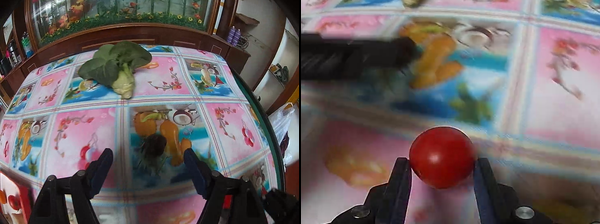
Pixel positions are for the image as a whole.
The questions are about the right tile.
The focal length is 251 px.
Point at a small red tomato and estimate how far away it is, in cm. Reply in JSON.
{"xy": [441, 157], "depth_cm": 11.7}
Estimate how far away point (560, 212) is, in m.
0.117
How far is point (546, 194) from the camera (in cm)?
12.6
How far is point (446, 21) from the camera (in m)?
0.251
